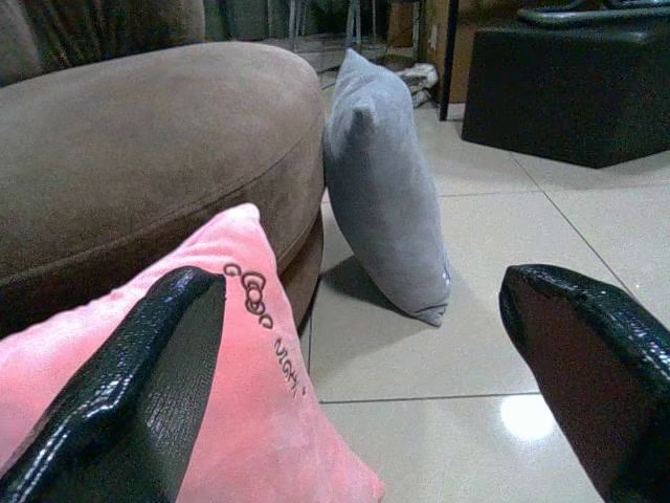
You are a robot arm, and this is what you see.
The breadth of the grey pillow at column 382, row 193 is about 14 cm.
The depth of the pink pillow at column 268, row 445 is 32 cm.
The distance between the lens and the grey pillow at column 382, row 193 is 55 cm.
